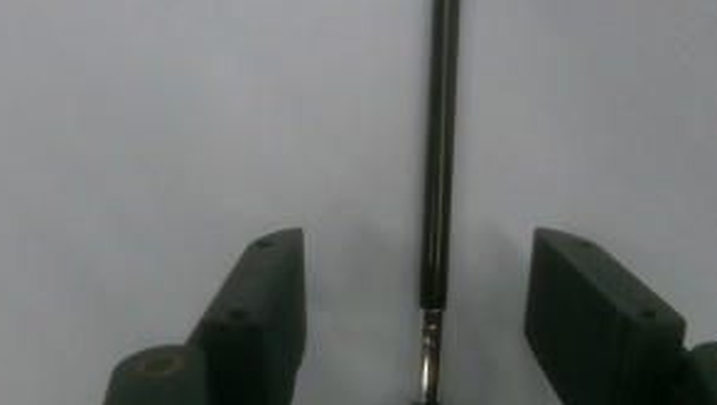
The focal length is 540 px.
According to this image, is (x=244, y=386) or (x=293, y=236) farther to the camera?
(x=293, y=236)

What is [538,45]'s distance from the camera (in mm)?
123

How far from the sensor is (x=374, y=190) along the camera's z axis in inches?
4.85

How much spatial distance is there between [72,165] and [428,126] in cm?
8.3

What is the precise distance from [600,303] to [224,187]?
0.08 metres

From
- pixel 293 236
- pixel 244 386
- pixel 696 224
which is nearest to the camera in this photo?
pixel 244 386

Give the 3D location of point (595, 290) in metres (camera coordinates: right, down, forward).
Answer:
(0.034, 0.013, 0.076)

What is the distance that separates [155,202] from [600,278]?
0.316ft

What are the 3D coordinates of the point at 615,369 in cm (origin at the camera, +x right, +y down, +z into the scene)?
(3.4, 2.2, 6.9)

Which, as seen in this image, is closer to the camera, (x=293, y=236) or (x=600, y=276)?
(x=600, y=276)

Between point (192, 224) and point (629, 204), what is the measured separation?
101mm

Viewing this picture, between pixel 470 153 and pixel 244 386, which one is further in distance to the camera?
pixel 470 153

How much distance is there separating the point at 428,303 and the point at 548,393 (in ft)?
0.12

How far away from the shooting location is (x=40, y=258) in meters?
0.13

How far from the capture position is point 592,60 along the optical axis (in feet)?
0.40

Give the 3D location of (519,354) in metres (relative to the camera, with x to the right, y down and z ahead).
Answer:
(0.037, 0.035, 0.120)

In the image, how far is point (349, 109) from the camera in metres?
0.12

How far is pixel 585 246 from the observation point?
89 millimetres

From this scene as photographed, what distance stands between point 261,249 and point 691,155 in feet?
0.32

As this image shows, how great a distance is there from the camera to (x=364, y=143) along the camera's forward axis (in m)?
0.12

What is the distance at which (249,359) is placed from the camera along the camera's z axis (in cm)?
6.8

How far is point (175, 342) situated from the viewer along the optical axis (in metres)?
0.12

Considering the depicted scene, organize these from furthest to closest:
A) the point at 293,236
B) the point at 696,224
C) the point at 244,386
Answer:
the point at 696,224, the point at 293,236, the point at 244,386
